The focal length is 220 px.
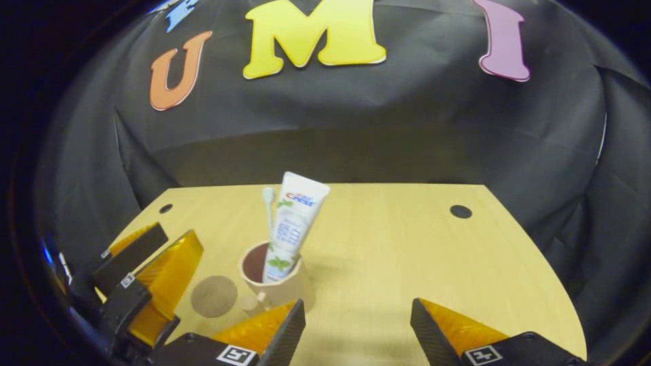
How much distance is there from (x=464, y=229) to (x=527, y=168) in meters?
0.31

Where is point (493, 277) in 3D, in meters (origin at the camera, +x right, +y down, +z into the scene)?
(0.249, 0.156, 0.222)

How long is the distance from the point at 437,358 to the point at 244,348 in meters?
0.09

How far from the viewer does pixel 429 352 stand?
0.07m

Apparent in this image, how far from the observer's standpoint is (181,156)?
611 mm

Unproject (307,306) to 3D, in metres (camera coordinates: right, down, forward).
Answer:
(-0.029, 0.175, 0.234)

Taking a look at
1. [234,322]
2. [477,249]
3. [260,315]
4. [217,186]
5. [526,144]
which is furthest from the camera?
[217,186]

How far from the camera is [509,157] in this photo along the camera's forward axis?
39.2 cm

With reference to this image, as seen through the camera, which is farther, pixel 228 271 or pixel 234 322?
pixel 228 271

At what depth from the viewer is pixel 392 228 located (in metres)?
0.37

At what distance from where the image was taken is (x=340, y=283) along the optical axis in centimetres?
27.6

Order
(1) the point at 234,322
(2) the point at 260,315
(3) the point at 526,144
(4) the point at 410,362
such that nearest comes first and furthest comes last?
(2) the point at 260,315
(4) the point at 410,362
(1) the point at 234,322
(3) the point at 526,144

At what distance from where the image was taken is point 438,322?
0.08m

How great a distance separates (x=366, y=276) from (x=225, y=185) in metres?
0.55

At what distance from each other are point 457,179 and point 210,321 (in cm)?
61.8

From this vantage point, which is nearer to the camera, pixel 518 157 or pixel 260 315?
pixel 260 315

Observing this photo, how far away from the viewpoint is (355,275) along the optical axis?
0.939ft

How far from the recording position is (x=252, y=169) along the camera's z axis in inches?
23.29

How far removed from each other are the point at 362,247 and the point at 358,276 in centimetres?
6.4

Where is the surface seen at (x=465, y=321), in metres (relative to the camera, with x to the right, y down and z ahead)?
(0.074, 0.085, 0.076)

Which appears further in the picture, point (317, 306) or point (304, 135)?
point (304, 135)

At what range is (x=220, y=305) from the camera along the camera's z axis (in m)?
0.25

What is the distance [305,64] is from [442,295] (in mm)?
571
